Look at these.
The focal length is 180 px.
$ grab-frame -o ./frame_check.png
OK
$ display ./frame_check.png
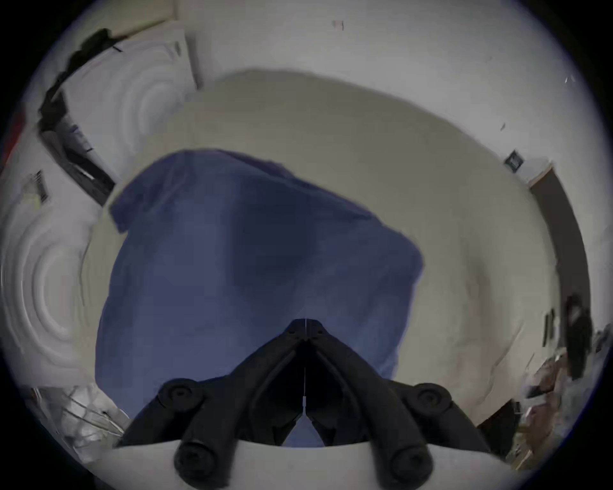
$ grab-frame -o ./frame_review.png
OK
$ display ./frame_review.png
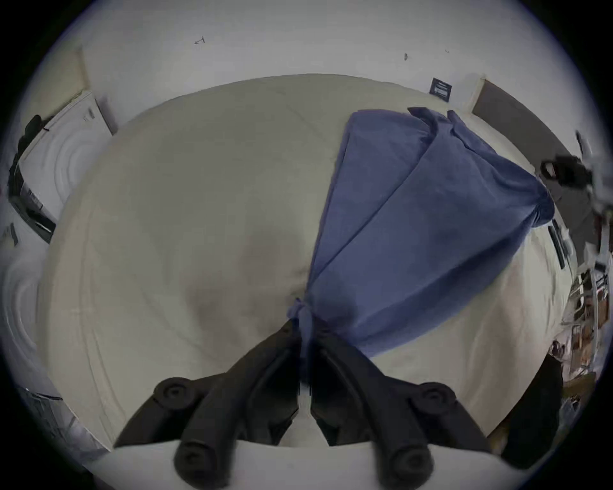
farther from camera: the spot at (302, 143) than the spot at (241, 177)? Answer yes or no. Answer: Yes
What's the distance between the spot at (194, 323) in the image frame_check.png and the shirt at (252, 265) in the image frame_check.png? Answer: The spot at (194, 323) in the image frame_check.png and the shirt at (252, 265) in the image frame_check.png sit about 10.8 cm from each other.
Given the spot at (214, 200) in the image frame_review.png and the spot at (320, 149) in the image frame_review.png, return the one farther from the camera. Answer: Of the spot at (214, 200) in the image frame_review.png and the spot at (320, 149) in the image frame_review.png, the one with the larger depth is the spot at (320, 149) in the image frame_review.png.
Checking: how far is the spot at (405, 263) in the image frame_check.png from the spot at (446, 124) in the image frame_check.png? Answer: A string stretched from the spot at (405, 263) in the image frame_check.png to the spot at (446, 124) in the image frame_check.png would measure 83.7 cm.
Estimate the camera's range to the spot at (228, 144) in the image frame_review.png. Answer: The photo places the spot at (228, 144) in the image frame_review.png at a depth of 22.0 cm.
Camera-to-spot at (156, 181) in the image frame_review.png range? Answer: The spot at (156, 181) in the image frame_review.png has a depth from the camera of 18.9 cm.
